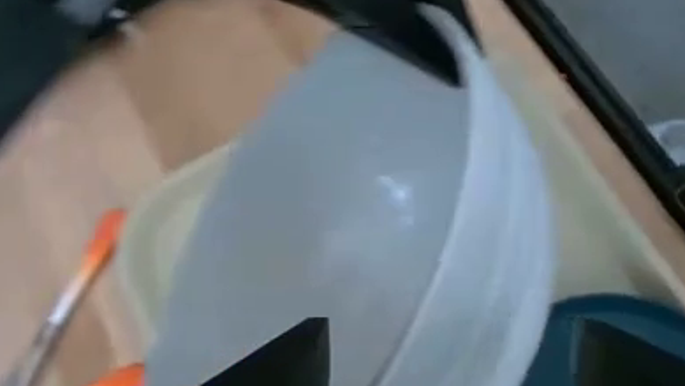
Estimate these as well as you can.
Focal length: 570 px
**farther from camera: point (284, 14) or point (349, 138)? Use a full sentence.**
Between point (349, 138) and point (284, 14), the one that lies farther from the camera is point (284, 14).

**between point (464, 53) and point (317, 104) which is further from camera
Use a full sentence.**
When point (464, 53) and point (317, 104) are compared by camera distance, the farther is point (317, 104).

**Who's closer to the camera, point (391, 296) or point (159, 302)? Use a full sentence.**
Looking at point (391, 296) and point (159, 302), the camera sits closer to point (391, 296).

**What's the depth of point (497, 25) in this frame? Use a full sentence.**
The estimated depth of point (497, 25) from the camera is 19.5 in.

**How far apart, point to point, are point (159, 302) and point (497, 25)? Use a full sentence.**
The actual distance between point (159, 302) and point (497, 25) is close to 14.2 in.

